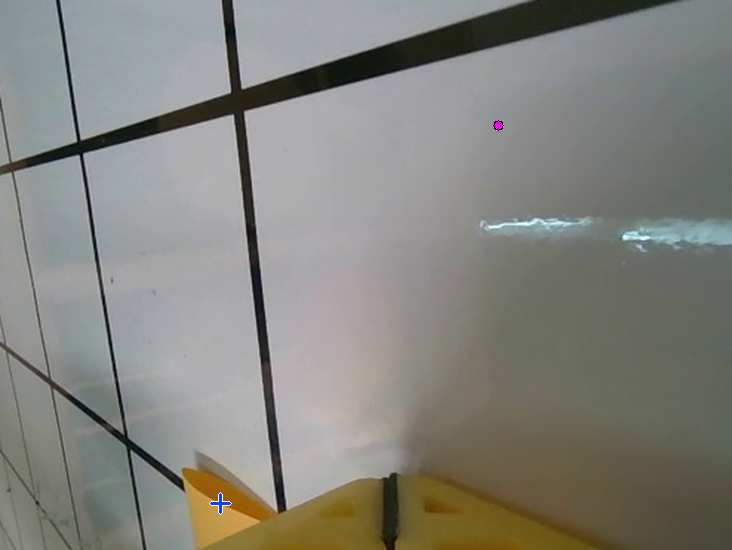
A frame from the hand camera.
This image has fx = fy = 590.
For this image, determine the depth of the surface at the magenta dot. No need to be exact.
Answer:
3 inches
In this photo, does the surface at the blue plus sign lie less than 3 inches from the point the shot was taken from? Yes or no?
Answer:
no
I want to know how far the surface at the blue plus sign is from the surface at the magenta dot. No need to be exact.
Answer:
4 inches
